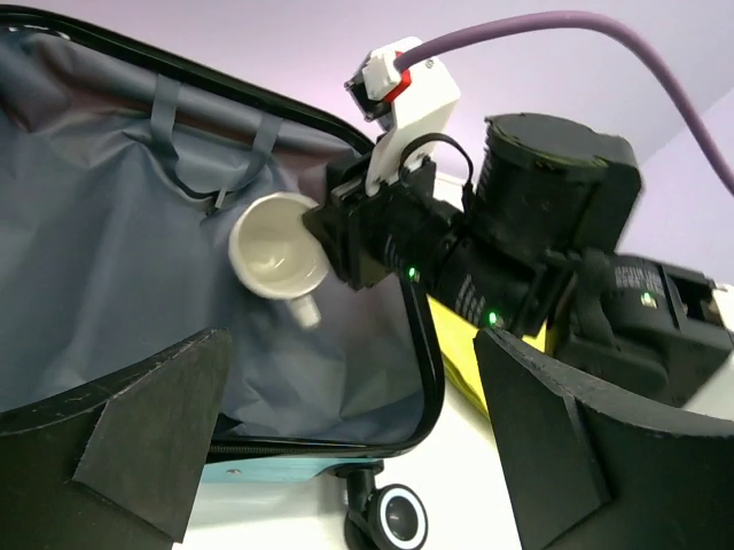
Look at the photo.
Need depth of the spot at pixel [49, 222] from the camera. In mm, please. 409 mm.
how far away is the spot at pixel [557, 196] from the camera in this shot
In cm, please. 20.4 cm.
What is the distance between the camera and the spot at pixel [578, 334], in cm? 22.2 cm.
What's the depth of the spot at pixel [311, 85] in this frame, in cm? 67.8 cm.
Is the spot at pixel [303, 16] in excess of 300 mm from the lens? Yes.
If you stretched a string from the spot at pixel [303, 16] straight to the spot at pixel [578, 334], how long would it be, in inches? 22.3 in.
